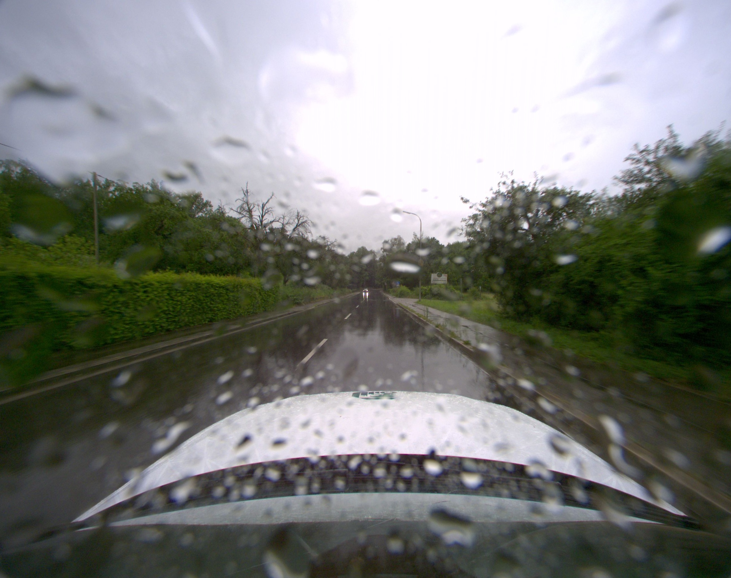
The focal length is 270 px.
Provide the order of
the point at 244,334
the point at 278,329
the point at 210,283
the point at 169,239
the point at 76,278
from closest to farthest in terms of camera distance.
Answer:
the point at 76,278
the point at 210,283
the point at 244,334
the point at 278,329
the point at 169,239

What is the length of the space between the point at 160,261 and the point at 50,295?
88.2 ft

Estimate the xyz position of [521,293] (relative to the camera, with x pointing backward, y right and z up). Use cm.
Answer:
(-1035, 569, -25)

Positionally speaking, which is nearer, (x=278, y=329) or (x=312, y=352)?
(x=312, y=352)

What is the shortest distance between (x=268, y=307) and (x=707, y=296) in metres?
18.5

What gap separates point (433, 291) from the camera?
39625mm

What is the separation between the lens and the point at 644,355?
4946mm

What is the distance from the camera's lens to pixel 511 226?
9356 millimetres

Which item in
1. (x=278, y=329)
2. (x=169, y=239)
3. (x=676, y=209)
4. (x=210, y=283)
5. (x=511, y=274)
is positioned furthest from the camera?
(x=169, y=239)

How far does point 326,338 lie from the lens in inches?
332

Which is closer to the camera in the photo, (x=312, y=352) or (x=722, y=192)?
(x=722, y=192)

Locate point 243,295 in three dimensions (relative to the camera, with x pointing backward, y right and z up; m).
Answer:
(-14.63, -6.80, -0.45)

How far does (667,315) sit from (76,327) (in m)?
12.4

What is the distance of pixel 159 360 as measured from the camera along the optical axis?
9.08m

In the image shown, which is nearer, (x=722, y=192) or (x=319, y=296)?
(x=722, y=192)

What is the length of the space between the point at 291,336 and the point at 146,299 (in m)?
24.6

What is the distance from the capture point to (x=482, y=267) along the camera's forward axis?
11.3m

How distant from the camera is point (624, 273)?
18.2ft

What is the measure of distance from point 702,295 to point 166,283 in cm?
1285

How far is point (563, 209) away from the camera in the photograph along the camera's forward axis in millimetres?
9538

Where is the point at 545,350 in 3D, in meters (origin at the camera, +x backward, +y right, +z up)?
(-5.86, 3.74, -1.34)

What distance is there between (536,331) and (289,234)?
27.6 metres

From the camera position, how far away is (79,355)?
660 centimetres
